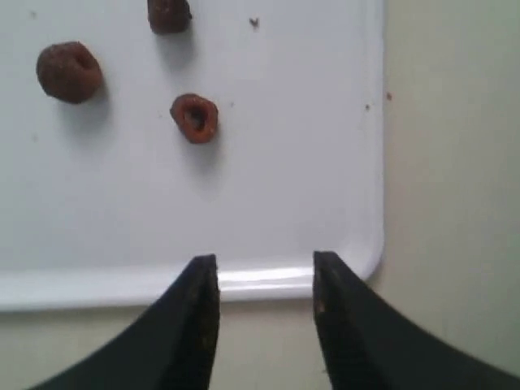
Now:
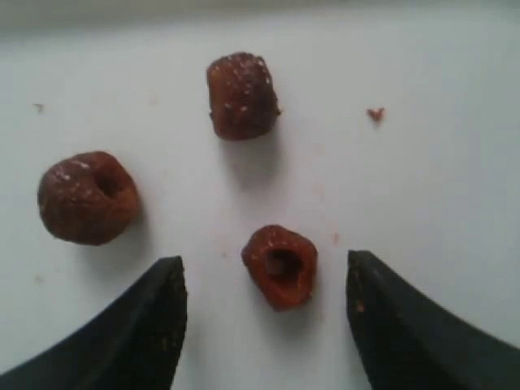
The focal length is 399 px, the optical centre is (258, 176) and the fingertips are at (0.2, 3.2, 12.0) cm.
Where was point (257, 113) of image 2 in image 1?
[175, 13]
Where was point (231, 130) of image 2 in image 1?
[160, 26]
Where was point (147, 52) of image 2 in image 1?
out of view
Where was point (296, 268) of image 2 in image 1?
[204, 117]
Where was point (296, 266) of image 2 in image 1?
[203, 116]
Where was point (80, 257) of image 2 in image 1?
[63, 115]
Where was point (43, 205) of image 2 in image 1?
[40, 72]
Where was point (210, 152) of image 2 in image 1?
[148, 44]
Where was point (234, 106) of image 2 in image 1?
[161, 8]
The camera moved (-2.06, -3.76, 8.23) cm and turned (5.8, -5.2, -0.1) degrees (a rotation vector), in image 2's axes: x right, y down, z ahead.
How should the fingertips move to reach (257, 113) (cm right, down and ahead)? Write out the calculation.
Match in image 1: (175, 13)
Lens distortion: small
Without the rotation = (175, 13) rotated by (-5.8, 5.2, 0.1) degrees = (215, 60)
Disparity in y = 60 − 113 = -53 px
Pixels from centre = 60 − 176 = -116 px
Depth = (focal length × move down − pixels from centre × move ahead) ÷ disparity = (399 × (-3.76) − (-116) × 8.23) ÷ (-53) = (-1500.24 − (-954.68)) ÷ (-53) = -545.56 ÷ (-53) = 10.3 cm
Right of the camera = (x − centre x) × depth ÷ focal length = (257 − 258) × 10.3 ÷ 399 = 0.0 cm
Down from the camera = (y − centre y) × depth ÷ focal length = (113 − 176) × 10.3 ÷ 399 = -1.6 cm
From the fingertips = (right, down, depth) − fingertips = (0.0, -1.6, 10.3) − (0.2, 3.2, 12.0) = (-0.2, -4.8, -1.7) cm
Between the fingers? no
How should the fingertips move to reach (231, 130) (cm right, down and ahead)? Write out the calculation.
Match in image 1: (160, 26)
Lens distortion: small
Without the rotation = (160, 26) rotated by (-5.8, 5.2, 0.1) degrees = (200, 73)
Disparity in y = 73 − 130 = -57 px
Pixels from centre = 73 − 176 = -103 px
Depth = (focal length × move down − pixels from centre × move ahead) ÷ disparity = (399 × (-3.76) − (-103) × 8.23) ÷ (-57) = (-1500.24 − (-847.69)) ÷ (-57) = -652.55 ÷ (-57) = 11.4 cm
Right of the camera = (x − centre x) × depth ÷ focal length = (231 − 258) × 11.4 ÷ 399 = -0.8 cm
Down from the camera = (y − centre y) × depth ÷ focal length = (130 − 176) × 11.4 ÷ 399 = -1.3 cm
From the fingertips = (right, down, depth) − fingertips = (-0.8, -1.3, 11.4) − (0.2, 3.2, 12.0) = (-1.0, -4.5, -0.6) cm
Between the fingers? no
